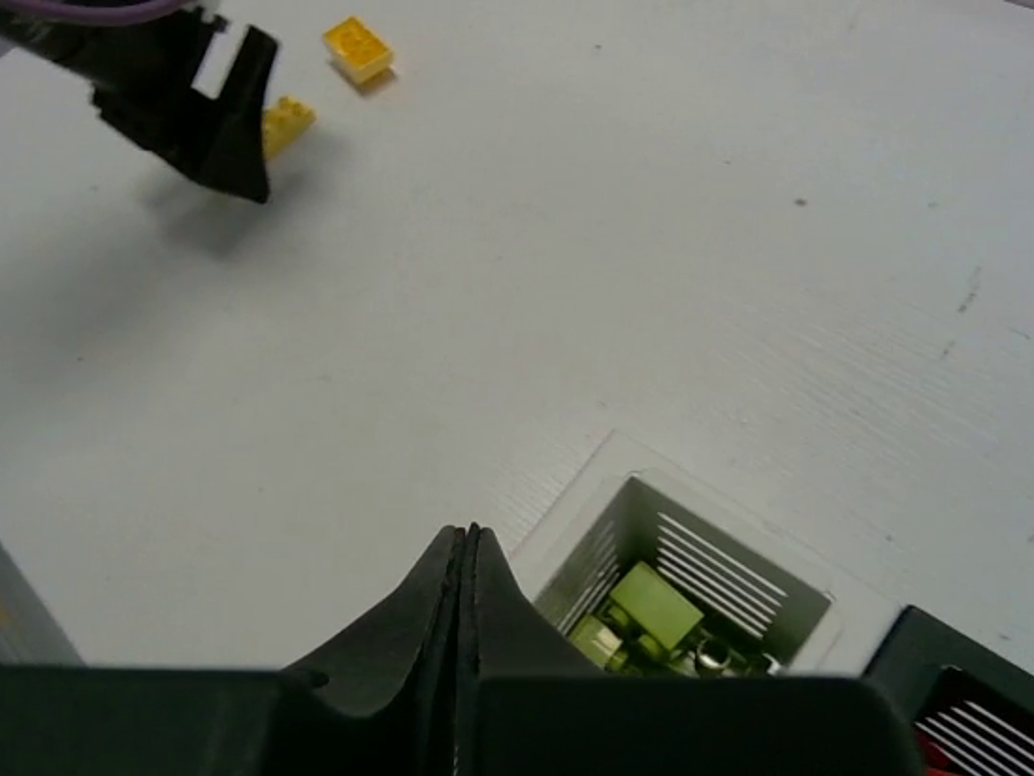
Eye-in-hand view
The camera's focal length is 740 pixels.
> An arrow drawn on the photo from the yellow brick @ (362,57) to the lime green brick @ (663,613) points which way horizontally, right or left?
Right
> In standard image pixel coordinates, would the check x(the yellow brick @ (362,57)) > x(the lime green brick @ (663,613)) pass?
No
> In pixel coordinates where y counts downward from the top row, which of the lime green brick @ (663,613) or the yellow brick @ (362,57) has the larger y value?
The lime green brick
> In a NumPy image array indexed as img[row, col] with row 0 at the top, is the row index of the yellow brick @ (362,57) smaller than that of the lime green brick @ (663,613)?
Yes
